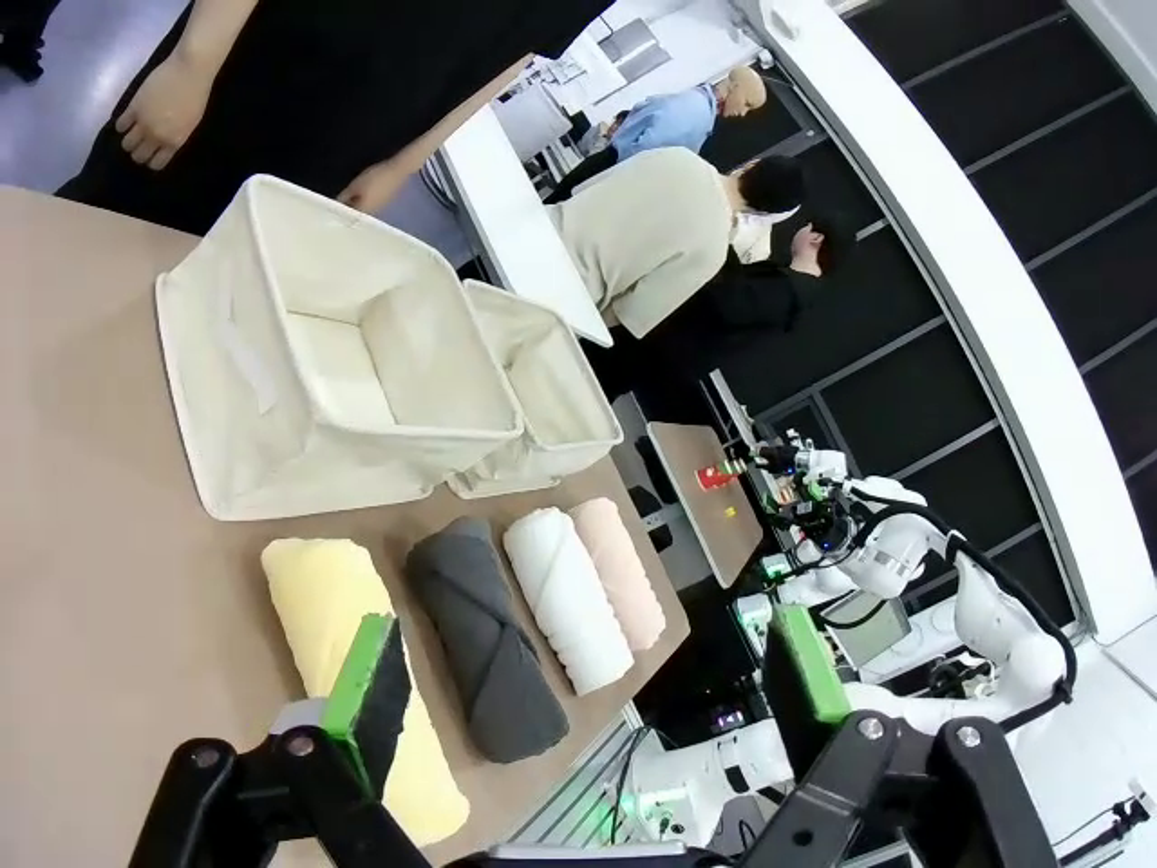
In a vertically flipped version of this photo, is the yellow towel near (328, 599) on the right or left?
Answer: Left.
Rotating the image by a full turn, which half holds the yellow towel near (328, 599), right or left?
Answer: Left.
